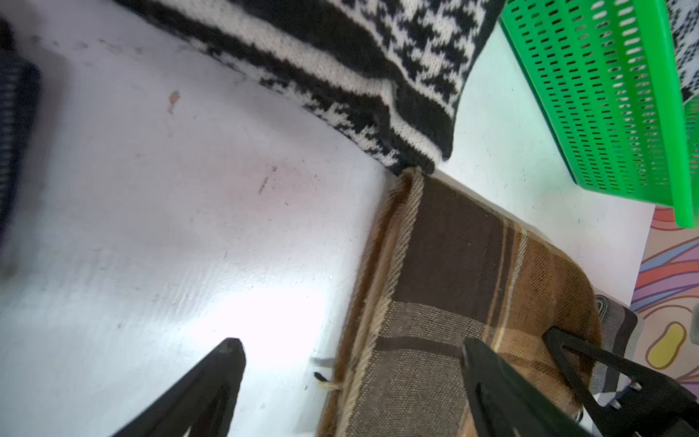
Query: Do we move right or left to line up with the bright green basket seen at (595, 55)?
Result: right
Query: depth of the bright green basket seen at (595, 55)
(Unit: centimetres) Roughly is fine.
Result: 19 cm
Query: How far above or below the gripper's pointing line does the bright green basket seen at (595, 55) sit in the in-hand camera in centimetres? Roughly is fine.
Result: up by 11 cm
